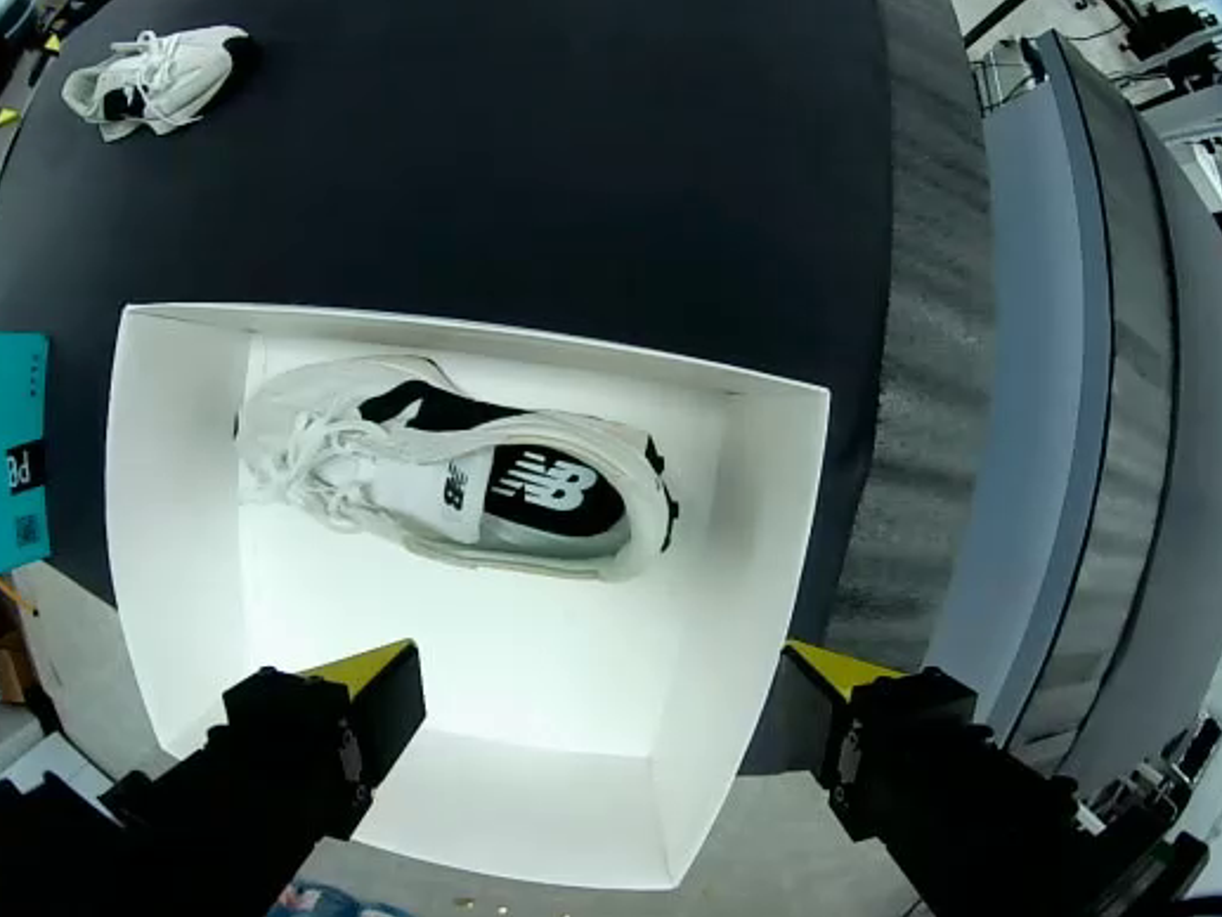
Input: Is the shoe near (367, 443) the wrong answer to 'which is more to the left in this image, the shoe or the white shoebox?'
Return JSON.
Output: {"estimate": "no"}
Input: Suppose two copies of the shoe slid sideways at the same speed in opposite directions. Which way, left or right, is the one that exits the photo last going? Return JSON.
Output: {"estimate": "right"}
Input: Suppose a haze effect is added that grows stronger toward the bottom of the picture; which of the white shoebox or the shoe looks hazier? Return JSON.
Output: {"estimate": "the white shoebox"}
